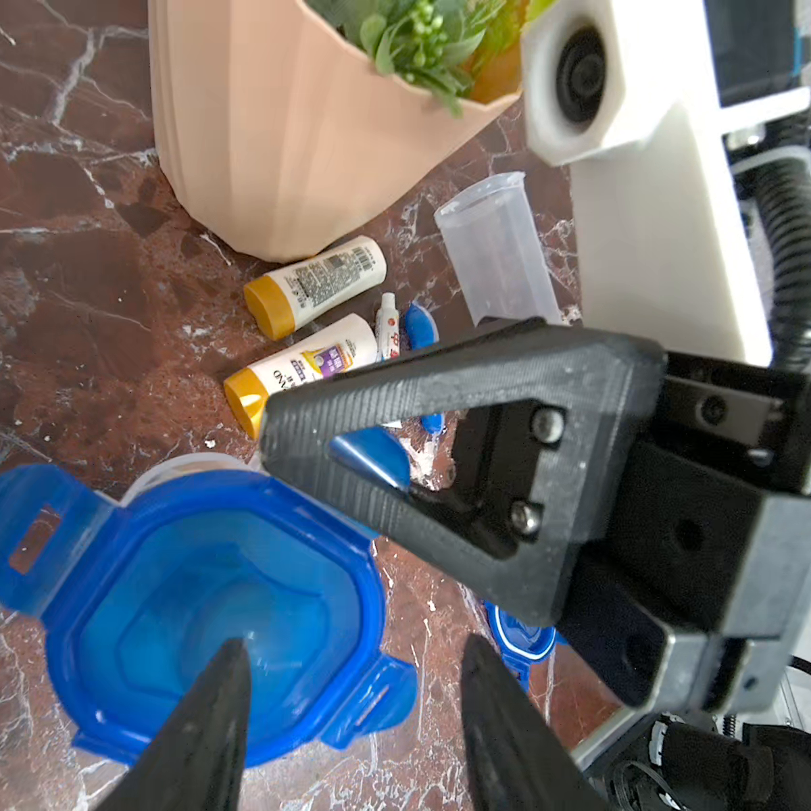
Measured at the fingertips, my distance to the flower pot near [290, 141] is 21 centimeters.
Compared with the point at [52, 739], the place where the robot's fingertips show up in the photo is higher.
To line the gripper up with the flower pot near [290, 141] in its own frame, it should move 3 centimeters left and 9 centimeters up.
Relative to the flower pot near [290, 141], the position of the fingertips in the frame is lower.
